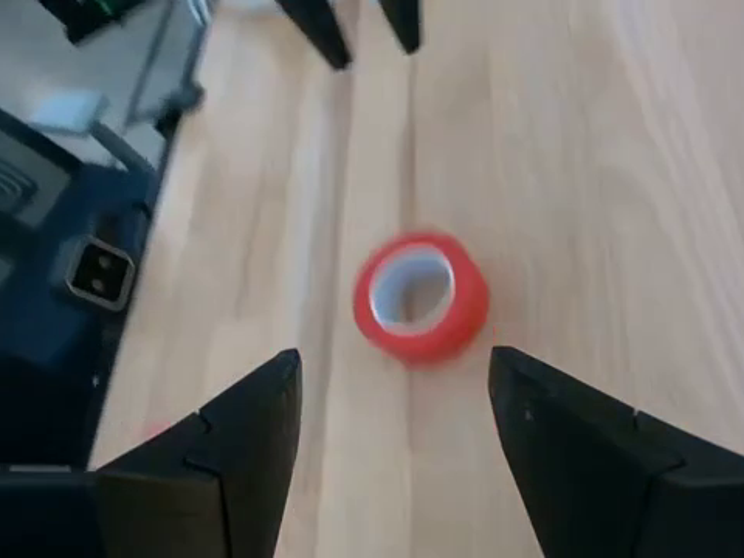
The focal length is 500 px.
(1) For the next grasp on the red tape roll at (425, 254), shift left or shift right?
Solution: right
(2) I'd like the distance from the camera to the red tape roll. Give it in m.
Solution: roughly 0.242 m
